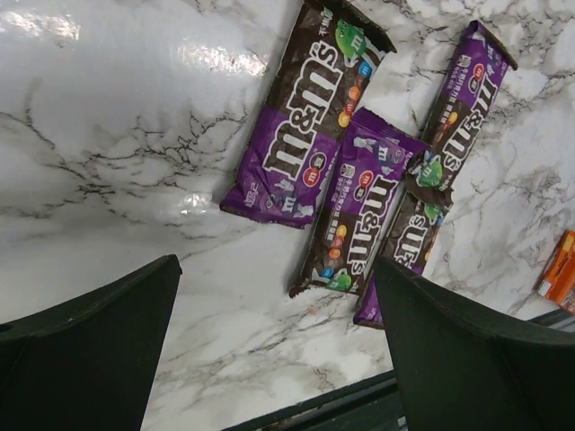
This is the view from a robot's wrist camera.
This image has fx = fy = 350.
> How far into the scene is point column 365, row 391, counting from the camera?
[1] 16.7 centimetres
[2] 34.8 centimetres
2
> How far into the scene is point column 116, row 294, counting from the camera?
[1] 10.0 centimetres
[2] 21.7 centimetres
1
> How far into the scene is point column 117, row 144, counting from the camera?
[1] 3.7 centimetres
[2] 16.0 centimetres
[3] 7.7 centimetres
2
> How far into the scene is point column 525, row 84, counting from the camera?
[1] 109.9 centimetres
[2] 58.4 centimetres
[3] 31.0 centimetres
3
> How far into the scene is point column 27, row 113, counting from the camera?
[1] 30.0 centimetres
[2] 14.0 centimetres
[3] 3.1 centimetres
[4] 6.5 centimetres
2
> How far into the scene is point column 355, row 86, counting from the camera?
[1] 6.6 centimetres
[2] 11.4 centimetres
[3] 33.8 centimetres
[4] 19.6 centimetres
4
